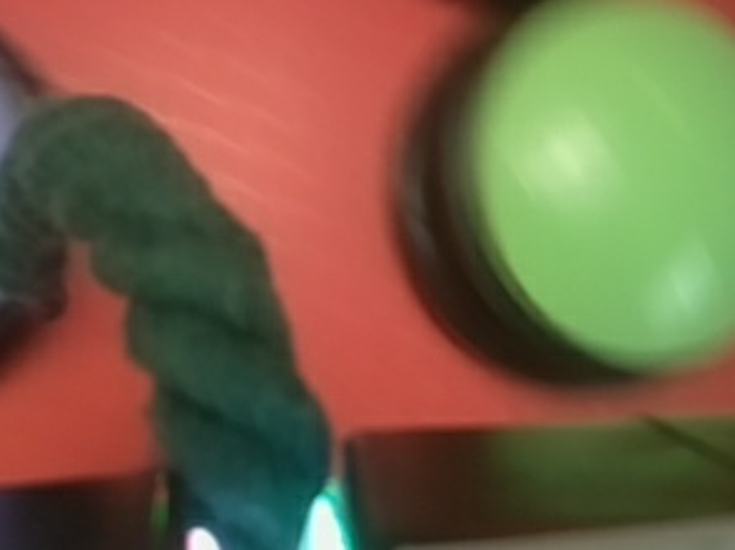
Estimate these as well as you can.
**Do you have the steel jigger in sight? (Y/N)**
N

**What distance separates the point at (297, 182) from the camera? Answer in a sentence.**
The distance between the lens and the point at (297, 182) is 17.9 centimetres.

**What depth does the camera see the green button located at (639, 175) at? Answer in a sentence.**
The camera depth at the green button located at (639, 175) is 16.2 centimetres.

**Distance from camera: which is greater, the point at (711, 404) or the point at (701, 115)? Answer in a sentence.**
Comparing how far the point at (711, 404) and the point at (701, 115) are from the camera, the farther is the point at (711, 404).

